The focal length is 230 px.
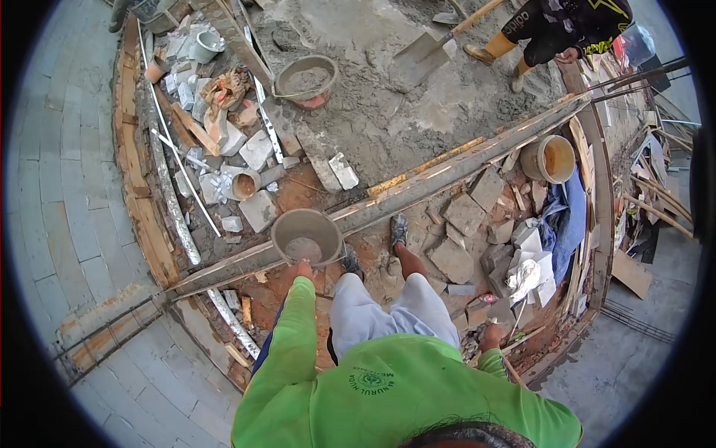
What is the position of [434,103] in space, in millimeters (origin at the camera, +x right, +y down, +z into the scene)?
(482, -542, 1331)

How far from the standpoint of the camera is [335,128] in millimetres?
1184

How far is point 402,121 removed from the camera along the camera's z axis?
4.203 feet

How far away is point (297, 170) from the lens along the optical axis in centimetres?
129.4

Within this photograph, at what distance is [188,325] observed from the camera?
0.96 metres

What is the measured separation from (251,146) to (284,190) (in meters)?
0.33

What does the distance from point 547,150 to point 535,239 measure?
66.9cm

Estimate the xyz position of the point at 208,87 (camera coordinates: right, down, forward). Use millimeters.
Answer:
(-1003, -678, 1185)

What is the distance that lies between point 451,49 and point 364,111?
2.804 ft

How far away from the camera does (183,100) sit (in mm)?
1182

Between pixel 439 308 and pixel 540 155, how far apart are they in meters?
1.08

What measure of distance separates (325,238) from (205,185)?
39.06 inches

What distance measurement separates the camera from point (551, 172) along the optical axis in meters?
1.21

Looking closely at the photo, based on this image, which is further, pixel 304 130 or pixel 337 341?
pixel 304 130

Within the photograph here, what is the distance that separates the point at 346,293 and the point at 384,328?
0.19m

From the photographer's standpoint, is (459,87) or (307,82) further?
(459,87)

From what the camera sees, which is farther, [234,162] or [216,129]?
[234,162]

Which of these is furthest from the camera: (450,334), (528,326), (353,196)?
(528,326)

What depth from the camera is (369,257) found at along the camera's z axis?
130.9cm

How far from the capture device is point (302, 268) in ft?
2.04

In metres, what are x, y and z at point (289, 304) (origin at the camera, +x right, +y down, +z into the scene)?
(-0.160, 0.269, 0.467)

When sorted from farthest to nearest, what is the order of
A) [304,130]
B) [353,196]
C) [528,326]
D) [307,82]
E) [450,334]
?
1. [528,326]
2. [353,196]
3. [304,130]
4. [307,82]
5. [450,334]

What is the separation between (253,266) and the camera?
3.427ft
